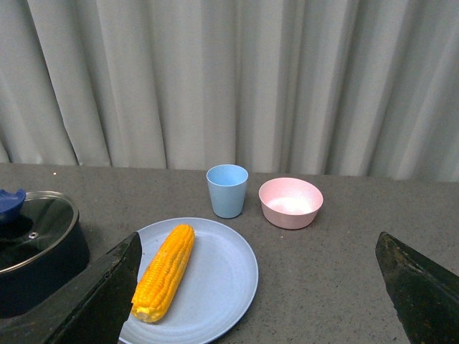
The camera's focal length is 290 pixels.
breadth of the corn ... 4.8 centimeters
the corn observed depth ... 37.7 centimeters
